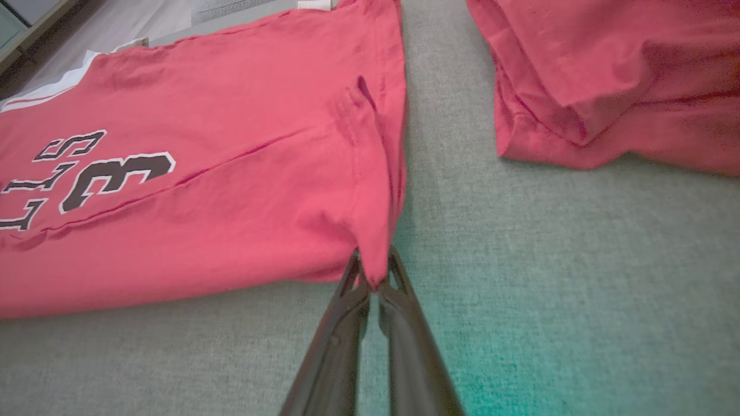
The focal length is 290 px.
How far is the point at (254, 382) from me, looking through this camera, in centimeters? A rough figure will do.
The point at (254, 382) sits about 11 cm away.

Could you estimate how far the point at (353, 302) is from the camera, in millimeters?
Approximately 80 mm.

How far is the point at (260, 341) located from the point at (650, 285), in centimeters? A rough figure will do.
It comes to 15 cm.

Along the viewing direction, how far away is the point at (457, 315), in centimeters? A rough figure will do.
About 11 cm.

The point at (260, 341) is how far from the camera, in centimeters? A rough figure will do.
Somewhere near 12 cm.

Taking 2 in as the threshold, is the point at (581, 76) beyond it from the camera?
yes

